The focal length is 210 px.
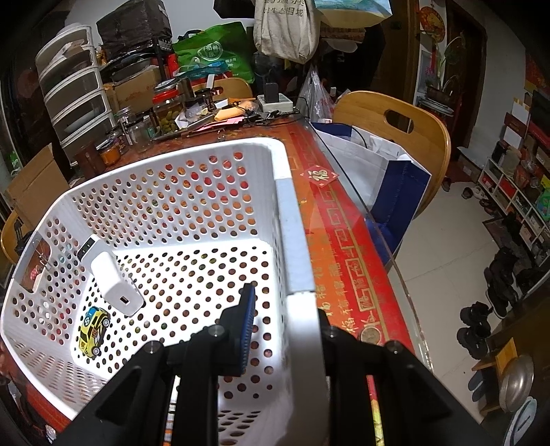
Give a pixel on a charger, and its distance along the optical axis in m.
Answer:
(114, 280), 0.165 m

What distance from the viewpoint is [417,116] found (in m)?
0.369

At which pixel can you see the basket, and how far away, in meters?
[179, 191], 0.208 meters

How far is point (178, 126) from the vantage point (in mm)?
545

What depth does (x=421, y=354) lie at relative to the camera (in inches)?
6.01

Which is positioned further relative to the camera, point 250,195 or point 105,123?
point 105,123

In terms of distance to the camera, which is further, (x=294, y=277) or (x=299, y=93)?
(x=299, y=93)

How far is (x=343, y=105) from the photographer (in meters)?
0.548

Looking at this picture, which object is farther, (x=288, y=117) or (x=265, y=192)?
(x=288, y=117)

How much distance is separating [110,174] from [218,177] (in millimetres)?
136

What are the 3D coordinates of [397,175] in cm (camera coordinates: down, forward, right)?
(-13.9, 41.0, 28.9)

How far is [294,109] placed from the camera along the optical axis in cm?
59.8

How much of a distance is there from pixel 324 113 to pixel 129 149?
2.426 feet

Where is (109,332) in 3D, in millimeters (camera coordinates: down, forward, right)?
(113, 172, -187)

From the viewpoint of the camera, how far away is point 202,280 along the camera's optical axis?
0.219 m

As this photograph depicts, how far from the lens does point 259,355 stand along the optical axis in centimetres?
16.4

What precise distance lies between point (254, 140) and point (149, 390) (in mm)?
186

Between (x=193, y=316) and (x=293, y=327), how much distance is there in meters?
0.152

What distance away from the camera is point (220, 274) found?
0.727 feet
